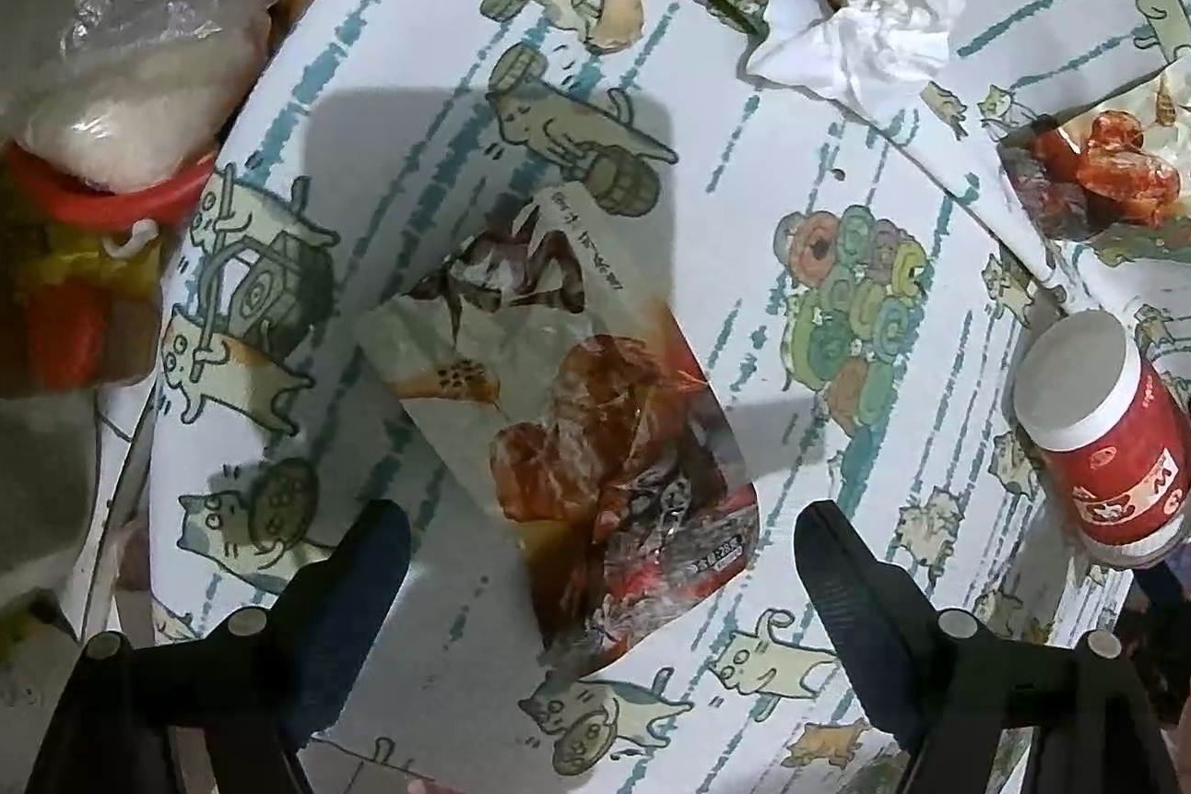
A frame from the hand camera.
Moving the sauce-stained snack wrapper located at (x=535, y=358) over to the tissue requires a horizontal shift in the frame to the right.
Vertical direction in the photo, the tissue to the sauce-stained snack wrapper: down.
